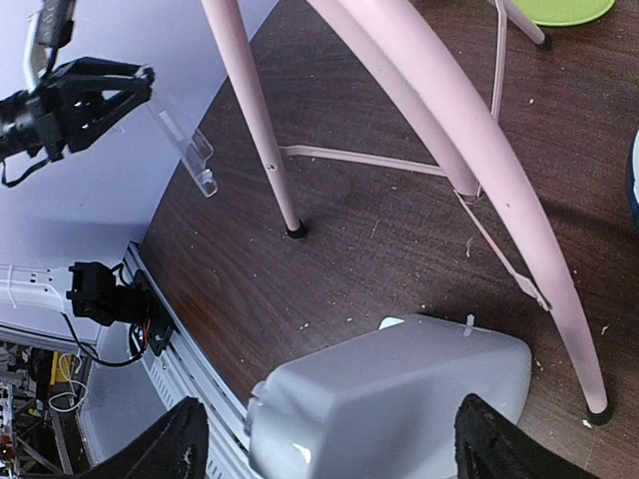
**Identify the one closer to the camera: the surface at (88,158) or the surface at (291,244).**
surface at (291,244)

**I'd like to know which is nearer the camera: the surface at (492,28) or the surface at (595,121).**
surface at (595,121)

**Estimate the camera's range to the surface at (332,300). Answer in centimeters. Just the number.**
32.4

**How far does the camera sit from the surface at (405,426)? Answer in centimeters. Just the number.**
9.5

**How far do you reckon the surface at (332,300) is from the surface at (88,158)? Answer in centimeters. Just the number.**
57.2

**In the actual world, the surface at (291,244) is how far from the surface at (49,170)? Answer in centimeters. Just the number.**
53.3

